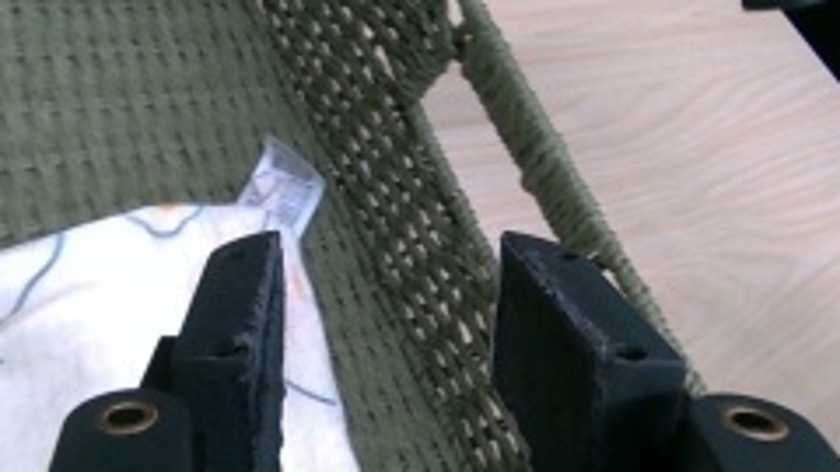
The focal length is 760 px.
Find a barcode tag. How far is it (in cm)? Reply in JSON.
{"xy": [285, 187], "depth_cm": 31.6}
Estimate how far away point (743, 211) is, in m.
0.47
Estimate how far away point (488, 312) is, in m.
0.26
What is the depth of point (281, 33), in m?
0.35
